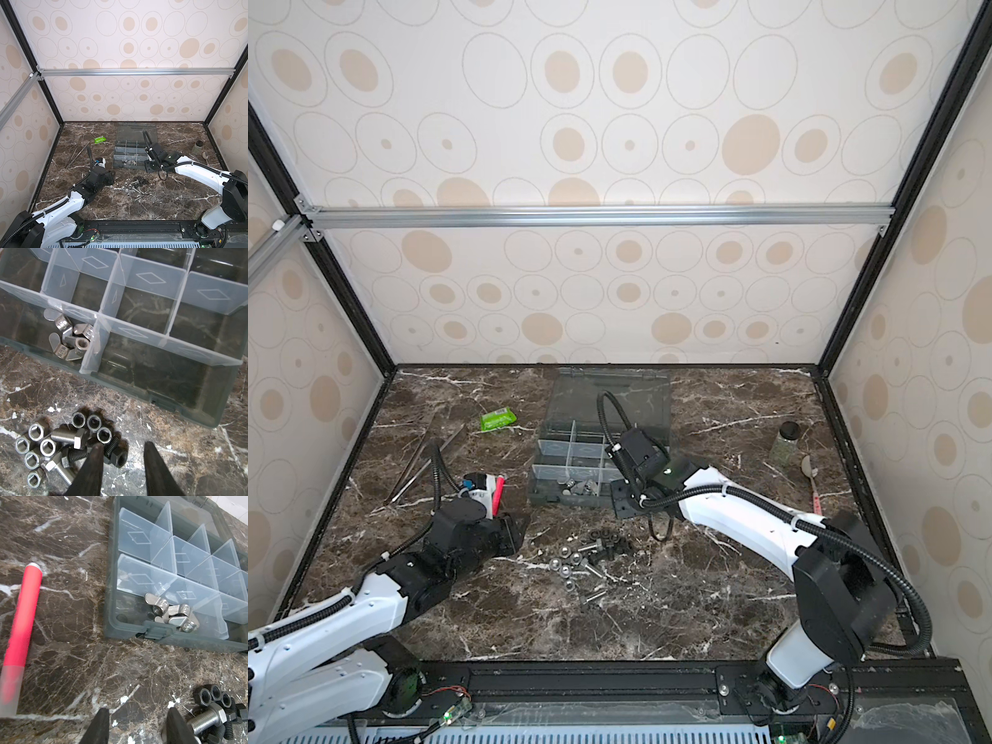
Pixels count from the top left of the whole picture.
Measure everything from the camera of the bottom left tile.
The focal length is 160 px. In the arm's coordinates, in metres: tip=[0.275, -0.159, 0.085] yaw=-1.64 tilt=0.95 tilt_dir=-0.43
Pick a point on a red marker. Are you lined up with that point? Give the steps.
Red marker: at (21, 633)
Spot straight below the gripper: (101, 711)
Gap right in the picture ≈ -0.079 m
Gap up in the picture ≈ 0.061 m
Picture right, in the arm's axes = (cos(yaw), sin(yaw)) = (cos(-1.64), sin(-1.64)) = (-0.069, -0.998)
Picture up, in the arm's axes = (-sin(yaw), cos(yaw)) = (0.998, -0.069)
Move = gap right × picture right + gap up × picture up = -0.079 × (-0.069, -0.998) + 0.061 × (0.998, -0.069) = (0.066, 0.075) m
New position = tip + move = (0.275, -0.159) + (0.066, 0.075) = (0.341, -0.084) m
Length of the move = √(0.066² + 0.075²) = 0.100 m
Lined up (within 0.02 m)? 0.100 ≥ 0.02, so no
